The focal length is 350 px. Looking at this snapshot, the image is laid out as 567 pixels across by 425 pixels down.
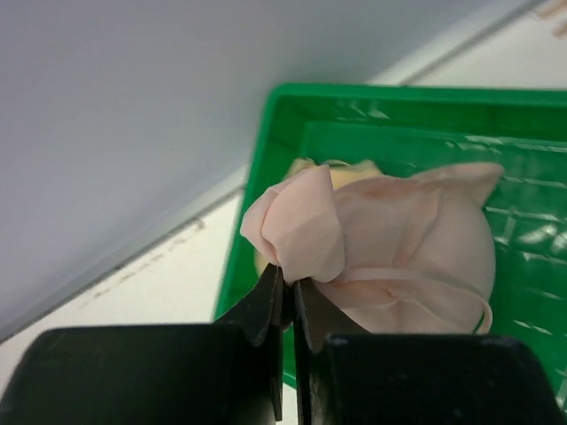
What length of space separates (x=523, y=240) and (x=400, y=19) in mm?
201

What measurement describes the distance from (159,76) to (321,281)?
21.7cm

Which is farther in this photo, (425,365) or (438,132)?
(438,132)

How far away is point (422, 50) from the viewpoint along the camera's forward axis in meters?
0.321

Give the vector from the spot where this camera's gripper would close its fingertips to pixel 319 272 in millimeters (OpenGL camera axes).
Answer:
(12, -1, 25)

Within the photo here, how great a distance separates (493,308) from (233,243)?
219mm

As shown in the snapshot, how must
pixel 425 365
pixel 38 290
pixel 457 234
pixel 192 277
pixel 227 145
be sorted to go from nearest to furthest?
pixel 425 365
pixel 457 234
pixel 227 145
pixel 192 277
pixel 38 290

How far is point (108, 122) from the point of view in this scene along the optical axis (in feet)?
0.941

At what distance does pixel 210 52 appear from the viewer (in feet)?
0.840

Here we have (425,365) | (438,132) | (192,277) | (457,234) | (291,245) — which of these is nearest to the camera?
(425,365)

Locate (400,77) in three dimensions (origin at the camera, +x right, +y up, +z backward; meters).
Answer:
(0.103, 0.133, -0.327)

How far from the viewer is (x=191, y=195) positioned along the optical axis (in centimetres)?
43.7

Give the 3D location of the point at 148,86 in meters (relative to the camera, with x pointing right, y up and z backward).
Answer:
(-0.109, 0.101, -0.266)

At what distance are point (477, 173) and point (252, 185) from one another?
0.185m

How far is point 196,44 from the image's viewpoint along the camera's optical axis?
246 millimetres

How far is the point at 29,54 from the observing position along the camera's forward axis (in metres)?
0.214

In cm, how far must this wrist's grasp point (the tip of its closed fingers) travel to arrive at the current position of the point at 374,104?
18.7

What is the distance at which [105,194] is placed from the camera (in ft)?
1.250

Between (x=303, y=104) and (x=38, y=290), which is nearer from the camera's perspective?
(x=303, y=104)

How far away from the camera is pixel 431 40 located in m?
0.315

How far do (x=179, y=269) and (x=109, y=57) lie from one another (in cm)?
27.3

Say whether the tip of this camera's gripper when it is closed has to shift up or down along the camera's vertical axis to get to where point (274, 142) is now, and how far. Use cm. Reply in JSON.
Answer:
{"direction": "up", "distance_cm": 8.8}

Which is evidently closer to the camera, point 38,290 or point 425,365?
point 425,365

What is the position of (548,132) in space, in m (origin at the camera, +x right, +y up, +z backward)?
(0.183, 0.061, -0.243)

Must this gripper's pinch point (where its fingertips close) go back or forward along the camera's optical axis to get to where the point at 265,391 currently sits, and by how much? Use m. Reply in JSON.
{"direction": "back", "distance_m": 0.093}

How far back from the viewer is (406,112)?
28.1 centimetres

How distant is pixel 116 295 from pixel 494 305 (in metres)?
0.476
